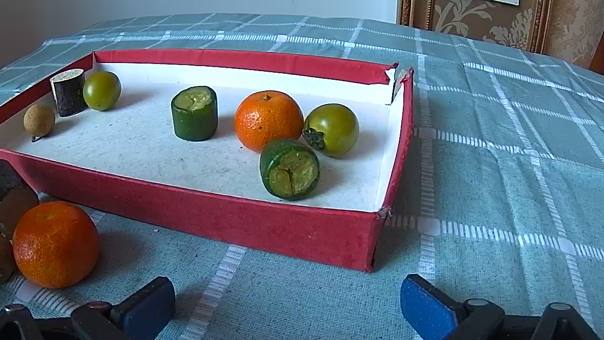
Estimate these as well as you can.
If the arm picks up the green tomato at pixel x=331, y=130 and sets it down on the brown longan, is its sideways motion in the image leftward? -> Yes.
Someone named the side of the orange fruit at pixel x=267, y=120 that the brown longan is on and got it right. Which side did they name, right or left? -> Left.
Which direction, right or left, should a viewer glance to move from the orange fruit at pixel x=267, y=120 over to the dark cut cylinder at pixel x=4, y=198 in this picture? -> Left.
With y growing downward, would a filter keeping objects whose y is greater than the y of the dark cut cylinder at pixel x=4, y=198 keep the brown longan? -> No.
Explaining to a person looking back at the camera: is the upright green cylinder at pixel x=194, y=112 on their left or right relative to the green tomato at pixel x=331, y=130? -> Right.
Gust hitting the dark cut cylinder at pixel x=4, y=198 on its centre-facing side: would it move right or left in the photo? -> Left.
